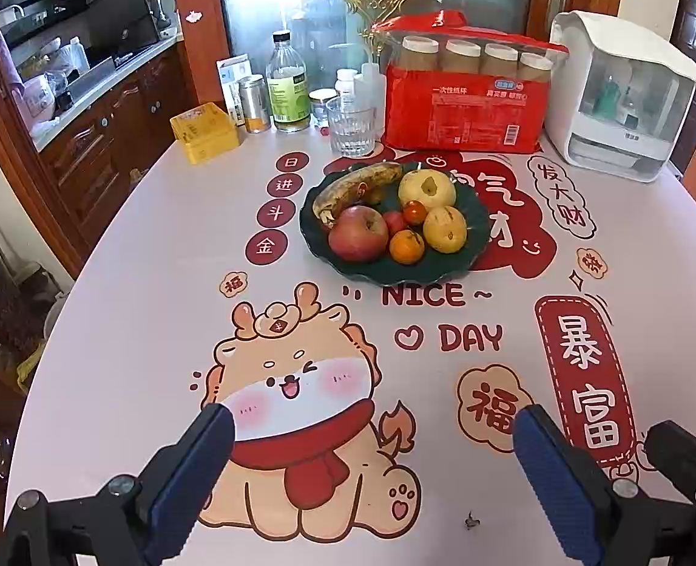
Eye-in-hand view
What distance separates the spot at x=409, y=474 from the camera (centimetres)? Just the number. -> 28.7
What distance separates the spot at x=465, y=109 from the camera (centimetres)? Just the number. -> 53.2
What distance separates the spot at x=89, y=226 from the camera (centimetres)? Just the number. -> 124.3
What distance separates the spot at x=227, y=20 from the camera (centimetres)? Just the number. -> 59.5
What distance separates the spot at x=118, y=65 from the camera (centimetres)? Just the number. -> 138.5
